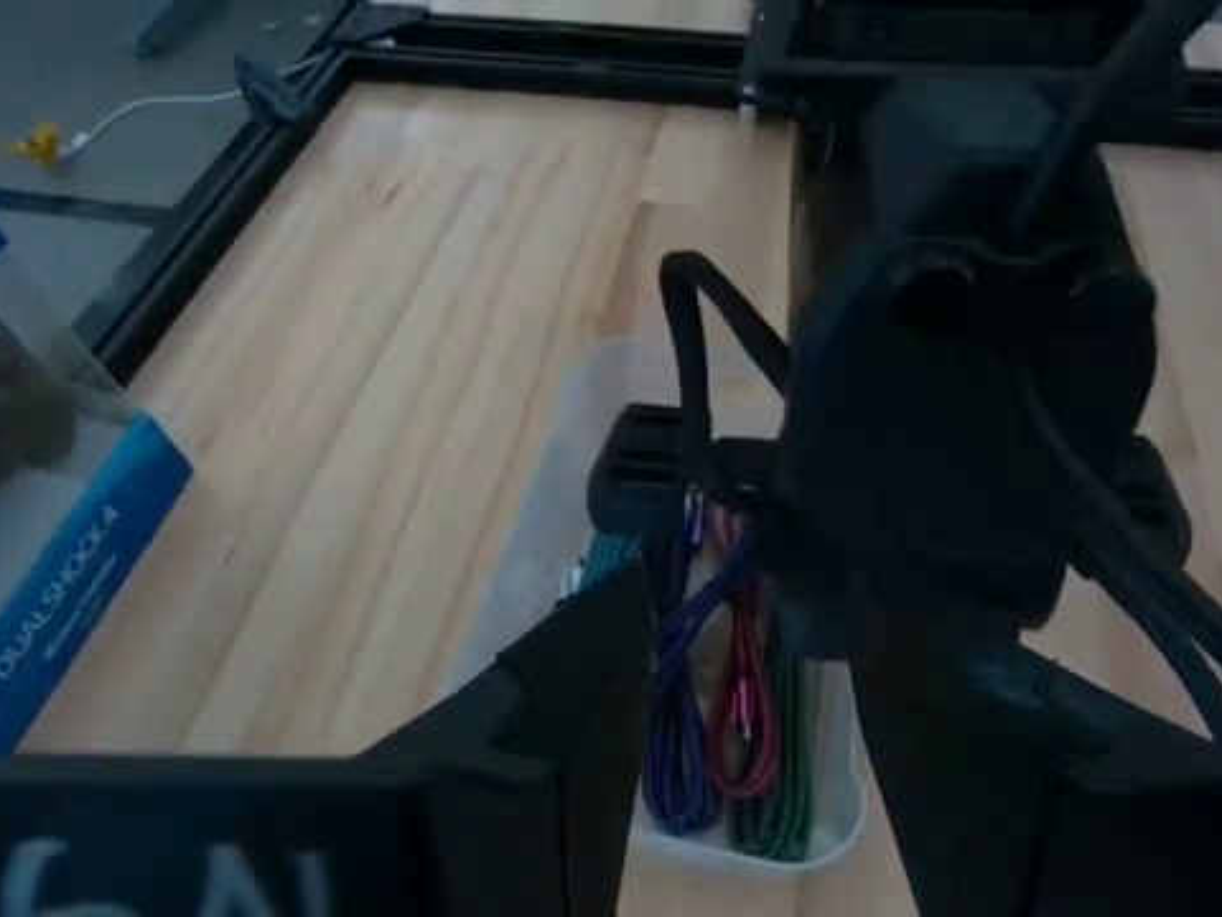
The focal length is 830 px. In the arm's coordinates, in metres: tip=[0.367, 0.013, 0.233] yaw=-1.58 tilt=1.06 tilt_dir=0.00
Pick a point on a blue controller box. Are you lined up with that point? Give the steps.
Blue controller box: at (29, 475)
Spot straight below the gripper: below the picture
Error right in the picture ~ -0.283 m
Error up in the picture ~ 0.156 m
Picture right, in the arm's axes = (cos(yaw), sin(yaw)) = (cos(-1.58), sin(-1.58)) = (-0.009, -1.000)
Picture up, in the arm's axes = (-sin(yaw), cos(yaw)) = (1.000, -0.009)
Move = error right * picture right + error up * picture up = -0.283 * (-0.009, -1.000) + 0.156 * (1.000, -0.009) = (0.159, 0.282) m
Goal = tip + move = (0.367, 0.013) + (0.159, 0.282) = (0.526, 0.295) m
Distance to move = sqrt(0.159**2 + 0.282**2) = 0.324 m
Lined up (within 0.02 m)? 0.324 >= 0.02, so no
